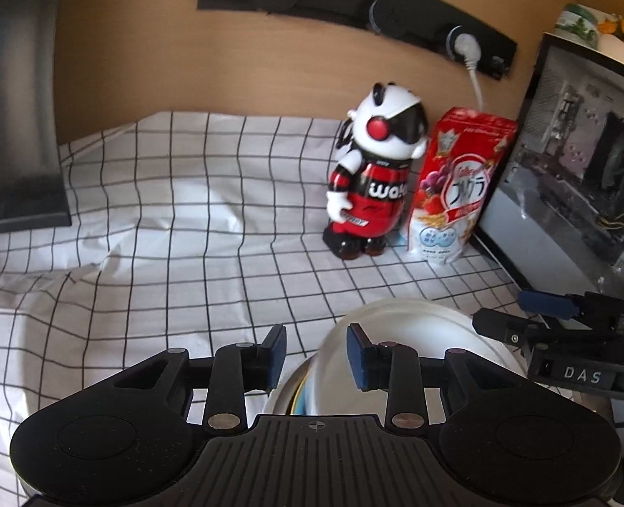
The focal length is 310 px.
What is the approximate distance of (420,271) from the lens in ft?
1.501

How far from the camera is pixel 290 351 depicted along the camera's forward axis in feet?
1.050

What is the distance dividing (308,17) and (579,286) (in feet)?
1.710

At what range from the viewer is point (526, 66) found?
39.6 centimetres

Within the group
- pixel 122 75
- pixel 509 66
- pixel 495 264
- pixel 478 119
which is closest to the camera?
pixel 122 75

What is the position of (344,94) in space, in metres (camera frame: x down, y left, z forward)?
(-0.222, -0.045, 0.397)

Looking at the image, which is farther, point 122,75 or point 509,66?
point 509,66

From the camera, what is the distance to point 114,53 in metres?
0.267

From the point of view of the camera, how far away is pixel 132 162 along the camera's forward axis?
1.141 ft

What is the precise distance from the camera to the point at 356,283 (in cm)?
41.4

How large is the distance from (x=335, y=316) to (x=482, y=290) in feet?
0.868

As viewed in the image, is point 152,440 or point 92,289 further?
point 92,289

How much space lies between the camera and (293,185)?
44.9 cm

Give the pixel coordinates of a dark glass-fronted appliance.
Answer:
(577, 176)

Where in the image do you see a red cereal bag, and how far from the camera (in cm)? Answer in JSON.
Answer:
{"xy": [456, 188], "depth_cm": 39.3}

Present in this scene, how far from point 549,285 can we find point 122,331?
588 mm

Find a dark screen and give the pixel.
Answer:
(14, 117)

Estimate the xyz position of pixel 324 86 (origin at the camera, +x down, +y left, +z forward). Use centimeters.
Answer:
(-22.7, -1.6, 38.2)

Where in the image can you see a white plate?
[279,401]

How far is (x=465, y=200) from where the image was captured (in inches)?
16.73

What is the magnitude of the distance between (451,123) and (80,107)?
1.561 feet

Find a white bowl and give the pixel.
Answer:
(415, 326)
